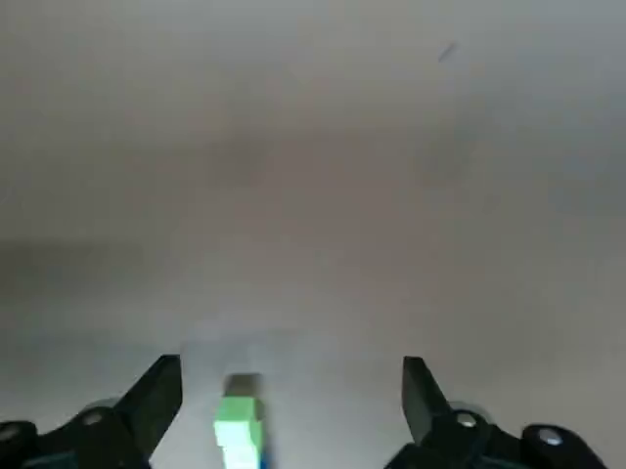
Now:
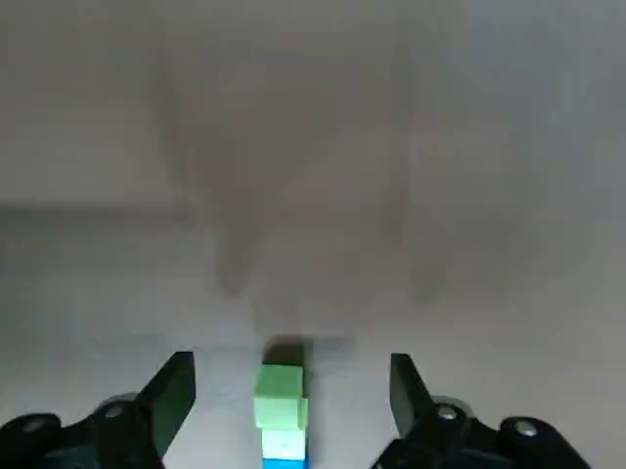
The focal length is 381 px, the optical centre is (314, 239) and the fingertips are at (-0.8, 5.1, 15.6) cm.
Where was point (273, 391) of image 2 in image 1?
[231, 415]
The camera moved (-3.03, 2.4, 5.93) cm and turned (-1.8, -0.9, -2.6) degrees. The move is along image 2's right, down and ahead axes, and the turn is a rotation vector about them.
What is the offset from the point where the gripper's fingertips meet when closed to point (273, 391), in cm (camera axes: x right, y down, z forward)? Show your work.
Match in image 1: (231, 415)
Lens distortion: small
Corrected for the turn = (231, 415) rotated by (1.8, 0.9, 2.6) degrees = (231, 396)
Shift in x = 231 - 273 = -42 px
Pixels from centre = 231 - 314 = -83 px
Depth = (focal length · move right - pixels from centre · move ahead) / shift = (381 · (-3.03) - (-83) · 5.93) / (-42) = (-1154.43 - (-492.19)) / (-42) = -662.24 / (-42) = 15.8 cm
Right of the camera = (x - centre x) · depth / focal length = (273 - 314) · 15.8 / 381 = -1.7 cm
Down from the camera = (y - centre y) · depth / focal length = (391 - 239) · 15.8 / 381 = 6.3 cm
From the fingertips = (right, down, depth) - fingertips = (-1.7, 6.3, 15.8) - (-0.8, 5.1, 15.6) = (-0.9, 1.2, 0.2) cm
Between the fingers? maybe
